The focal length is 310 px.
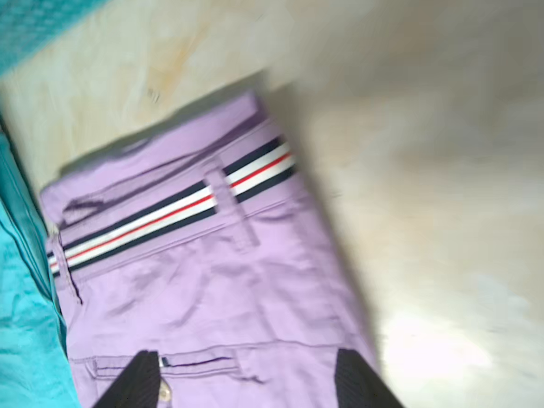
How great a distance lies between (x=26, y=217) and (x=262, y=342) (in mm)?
219

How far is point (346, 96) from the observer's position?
6.32 inches

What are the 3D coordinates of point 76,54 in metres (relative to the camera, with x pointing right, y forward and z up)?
(-0.147, 0.213, 0.105)

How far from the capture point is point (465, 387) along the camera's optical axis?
0.540 feet

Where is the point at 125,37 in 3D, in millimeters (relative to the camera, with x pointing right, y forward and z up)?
(-100, 197, 105)

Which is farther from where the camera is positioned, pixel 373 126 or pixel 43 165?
pixel 43 165

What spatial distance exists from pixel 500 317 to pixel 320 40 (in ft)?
0.478

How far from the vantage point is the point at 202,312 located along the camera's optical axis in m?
0.186

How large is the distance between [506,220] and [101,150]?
0.242 meters

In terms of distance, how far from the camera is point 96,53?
206 millimetres

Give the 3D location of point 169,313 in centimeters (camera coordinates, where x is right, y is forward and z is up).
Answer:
(-6.6, 19.4, -6.5)

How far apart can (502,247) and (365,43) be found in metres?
0.104

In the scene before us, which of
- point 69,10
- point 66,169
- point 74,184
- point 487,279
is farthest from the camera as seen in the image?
point 66,169

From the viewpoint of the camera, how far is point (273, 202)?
159 millimetres

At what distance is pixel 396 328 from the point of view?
0.559 feet

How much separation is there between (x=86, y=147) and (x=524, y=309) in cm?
27.5

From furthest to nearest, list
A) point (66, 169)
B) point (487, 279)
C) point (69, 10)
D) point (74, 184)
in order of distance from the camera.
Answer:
point (66, 169)
point (74, 184)
point (69, 10)
point (487, 279)

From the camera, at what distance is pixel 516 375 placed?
157 mm

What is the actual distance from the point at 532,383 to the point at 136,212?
0.693ft

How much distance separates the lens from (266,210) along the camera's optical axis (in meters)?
0.161

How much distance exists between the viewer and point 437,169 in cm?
15.4

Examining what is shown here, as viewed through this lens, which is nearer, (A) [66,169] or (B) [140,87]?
(B) [140,87]

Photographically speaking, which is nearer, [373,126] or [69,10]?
[373,126]
